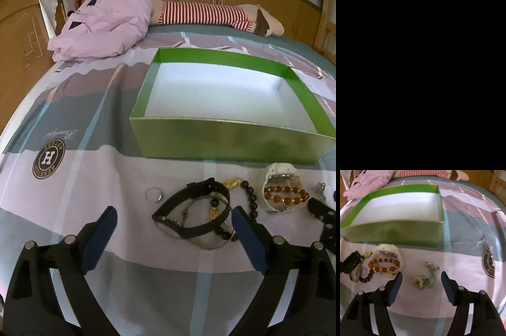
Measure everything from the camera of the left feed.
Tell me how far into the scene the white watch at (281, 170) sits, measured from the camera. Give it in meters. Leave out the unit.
0.154
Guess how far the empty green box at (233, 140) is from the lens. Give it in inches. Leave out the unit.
6.4
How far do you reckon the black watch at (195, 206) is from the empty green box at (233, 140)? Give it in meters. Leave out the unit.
0.085
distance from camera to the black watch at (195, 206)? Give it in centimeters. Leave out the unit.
17.5
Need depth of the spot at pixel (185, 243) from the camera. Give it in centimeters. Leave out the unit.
15.6
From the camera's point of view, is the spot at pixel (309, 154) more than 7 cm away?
yes
